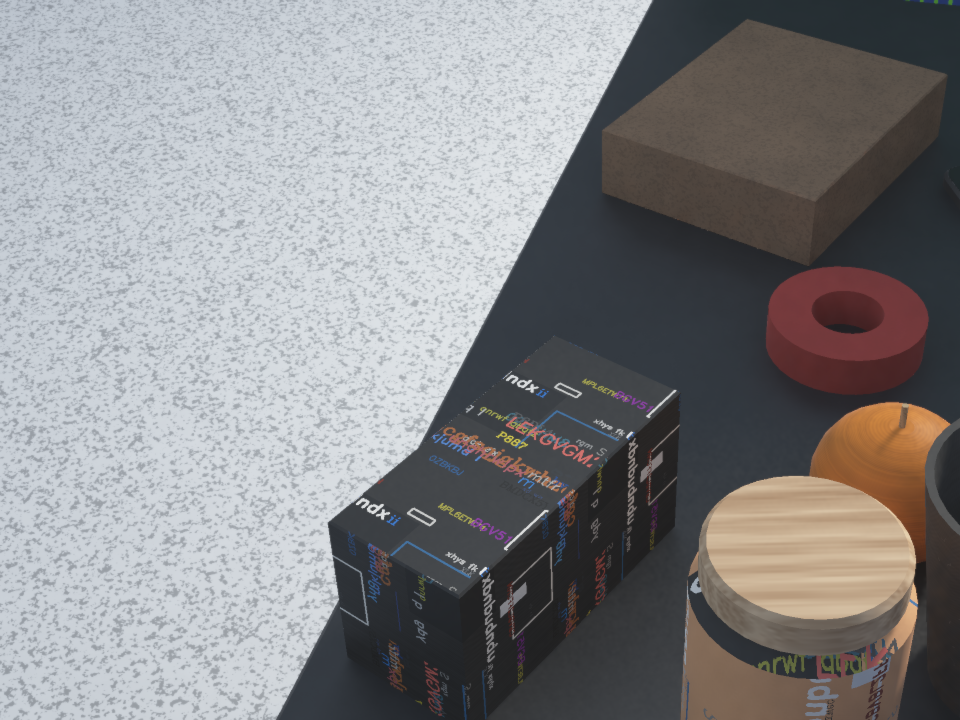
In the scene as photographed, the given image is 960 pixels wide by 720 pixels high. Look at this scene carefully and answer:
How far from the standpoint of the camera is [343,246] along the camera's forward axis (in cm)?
198.4

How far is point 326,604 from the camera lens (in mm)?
1508

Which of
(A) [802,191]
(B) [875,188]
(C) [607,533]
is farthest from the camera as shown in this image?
(B) [875,188]

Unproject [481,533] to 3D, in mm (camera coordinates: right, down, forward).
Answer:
(1, 59, 529)

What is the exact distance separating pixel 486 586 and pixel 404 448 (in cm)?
116.4

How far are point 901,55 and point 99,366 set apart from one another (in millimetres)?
1143

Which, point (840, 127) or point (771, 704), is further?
point (840, 127)

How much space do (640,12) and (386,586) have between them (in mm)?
2038

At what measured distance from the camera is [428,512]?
538mm

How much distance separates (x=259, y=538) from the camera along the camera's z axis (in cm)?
158.3

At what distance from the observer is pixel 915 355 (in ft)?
2.25

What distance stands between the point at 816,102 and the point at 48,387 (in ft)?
3.93

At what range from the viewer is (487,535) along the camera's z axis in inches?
20.78

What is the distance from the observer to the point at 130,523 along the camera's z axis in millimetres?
1608

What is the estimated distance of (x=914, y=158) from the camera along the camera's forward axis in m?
0.83

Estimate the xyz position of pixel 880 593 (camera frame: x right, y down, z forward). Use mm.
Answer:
(114, 67, 446)

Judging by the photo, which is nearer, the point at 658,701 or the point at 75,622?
the point at 658,701

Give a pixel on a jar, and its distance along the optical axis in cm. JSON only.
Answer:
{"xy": [798, 606], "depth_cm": 44.4}
